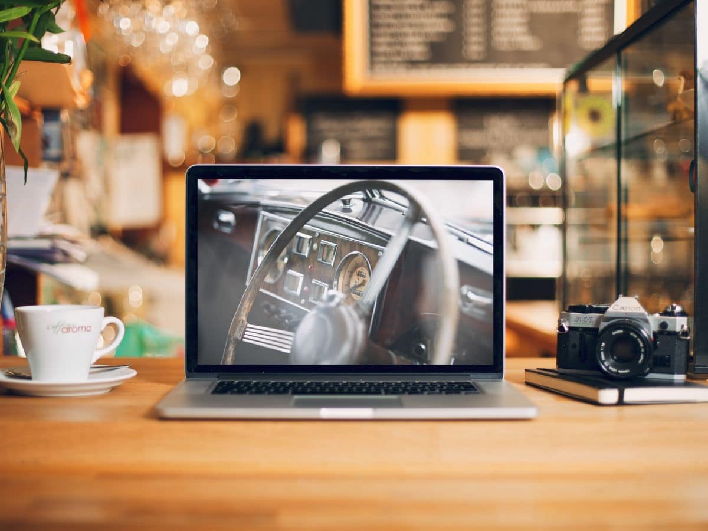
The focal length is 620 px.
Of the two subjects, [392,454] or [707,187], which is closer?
[392,454]

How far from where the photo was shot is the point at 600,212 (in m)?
1.64

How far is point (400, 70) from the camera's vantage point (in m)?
2.54

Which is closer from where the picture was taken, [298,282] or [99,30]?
[298,282]

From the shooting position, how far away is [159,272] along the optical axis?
6.88 ft

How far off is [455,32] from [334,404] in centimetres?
222

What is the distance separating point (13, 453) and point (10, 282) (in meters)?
0.81

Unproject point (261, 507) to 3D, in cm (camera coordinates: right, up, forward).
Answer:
(-7, -17, 44)

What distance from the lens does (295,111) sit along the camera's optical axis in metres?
3.72

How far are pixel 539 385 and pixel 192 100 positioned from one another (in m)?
3.02

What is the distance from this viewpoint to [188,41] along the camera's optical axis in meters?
2.13

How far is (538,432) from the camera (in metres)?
0.58

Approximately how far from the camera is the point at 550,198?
3.04 meters

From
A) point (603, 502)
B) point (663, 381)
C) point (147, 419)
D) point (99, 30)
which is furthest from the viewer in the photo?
point (99, 30)

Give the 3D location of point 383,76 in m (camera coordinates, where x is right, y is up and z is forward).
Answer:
(0.12, 0.78, 2.54)

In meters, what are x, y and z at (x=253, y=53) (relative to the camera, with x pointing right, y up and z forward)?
(-0.63, 1.33, 3.87)

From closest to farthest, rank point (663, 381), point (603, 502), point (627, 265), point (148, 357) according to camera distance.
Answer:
point (603, 502), point (663, 381), point (148, 357), point (627, 265)

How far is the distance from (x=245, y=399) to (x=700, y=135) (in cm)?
71

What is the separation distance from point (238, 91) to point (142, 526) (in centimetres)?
365

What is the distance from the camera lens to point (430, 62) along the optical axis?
2555 millimetres

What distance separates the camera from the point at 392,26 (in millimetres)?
2508

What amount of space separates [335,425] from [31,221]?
0.88 meters
